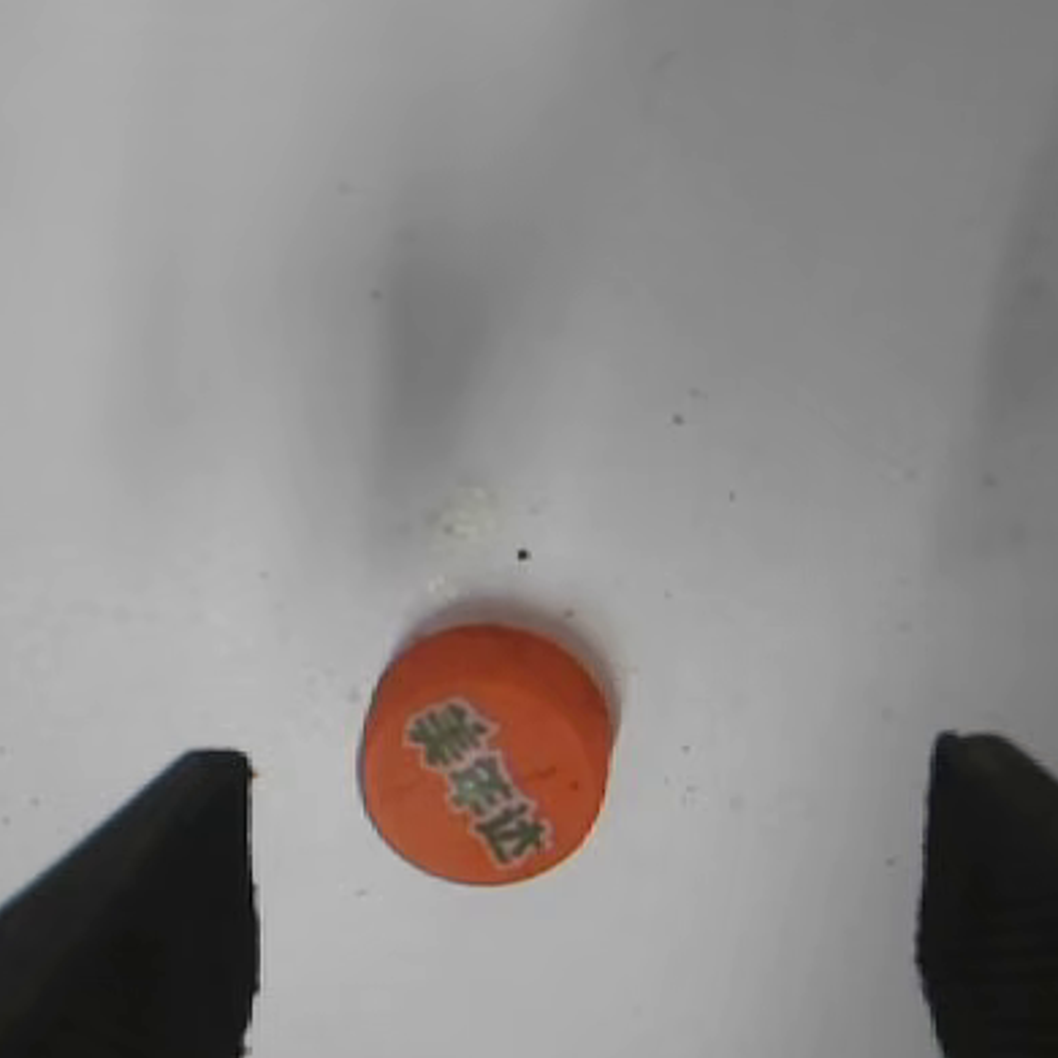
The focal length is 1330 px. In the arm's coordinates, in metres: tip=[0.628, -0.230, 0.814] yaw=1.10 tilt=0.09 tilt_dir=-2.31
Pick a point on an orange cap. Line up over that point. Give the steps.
Orange cap: pixel (486, 731)
Going straight down, the gripper lands at: (608, 709)
Gap right in the picture ≈ -0.013 m
Gap up in the picture ≈ -0.001 m
Picture right, in the arm's axes = (cos(yaw), sin(yaw)) = (cos(1.10), sin(1.10)) = (0.454, 0.891)
Picture up, in the arm's axes = (-sin(yaw), cos(yaw)) = (-0.891, 0.454)
Move = gap right × picture right + gap up × picture up = -0.013 × (0.454, 0.891) + (-0.001) × (-0.891, 0.454) = (-0.005, -0.012) m
Goal = tip + move = (0.628, -0.230) + (-0.005, -0.012) = (0.623, -0.242) m
Distance to move = √((-0.005)² + (-0.012)²) = 0.013 m
Lined up before moving (within 0.02 m)? 0.013 < 0.02, so yes
